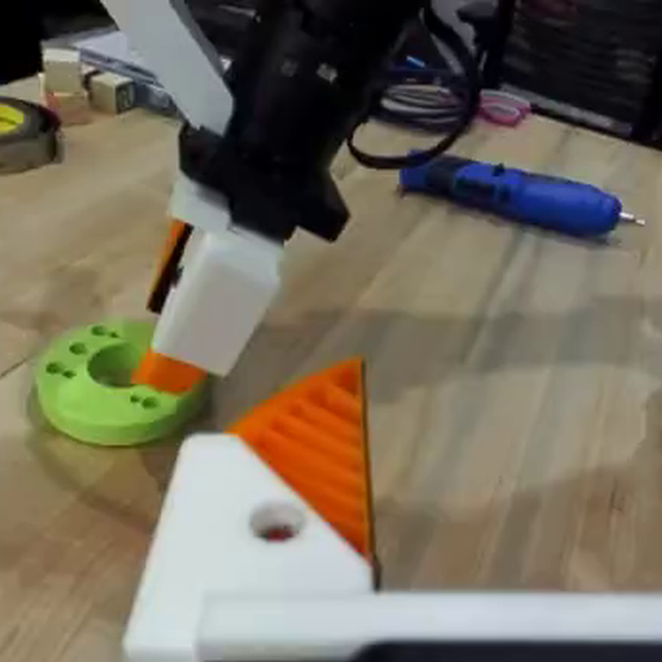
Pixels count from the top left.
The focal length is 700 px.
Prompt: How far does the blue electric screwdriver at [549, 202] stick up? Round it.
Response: 4 cm

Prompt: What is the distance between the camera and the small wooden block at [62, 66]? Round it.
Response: 63 cm

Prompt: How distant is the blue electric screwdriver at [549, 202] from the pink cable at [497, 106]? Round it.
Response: 31 cm

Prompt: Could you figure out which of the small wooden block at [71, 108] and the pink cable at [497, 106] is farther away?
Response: the pink cable

